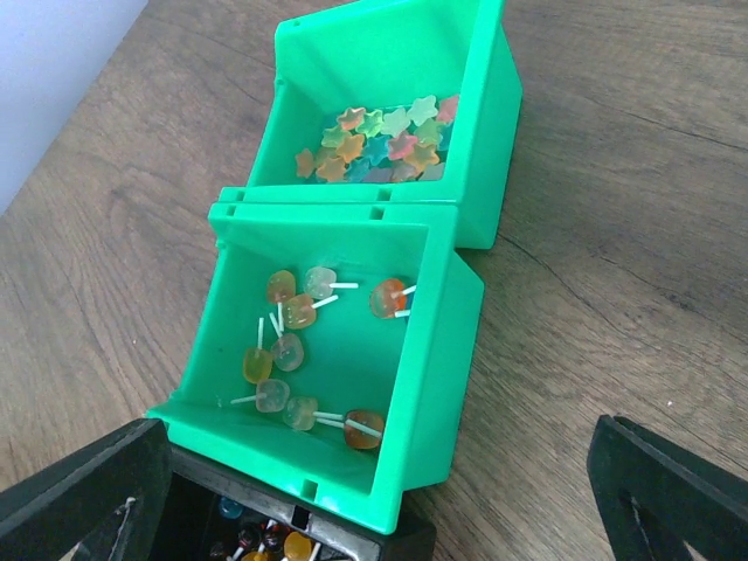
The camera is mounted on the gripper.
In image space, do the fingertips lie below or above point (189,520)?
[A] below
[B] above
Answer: [B]
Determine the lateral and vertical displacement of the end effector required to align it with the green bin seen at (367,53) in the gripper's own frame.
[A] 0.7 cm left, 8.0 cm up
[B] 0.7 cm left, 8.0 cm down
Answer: [A]
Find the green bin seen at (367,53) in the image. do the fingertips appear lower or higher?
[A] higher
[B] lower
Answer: [B]
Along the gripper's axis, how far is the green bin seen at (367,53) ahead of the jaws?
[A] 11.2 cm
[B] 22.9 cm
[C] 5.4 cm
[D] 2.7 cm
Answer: [B]
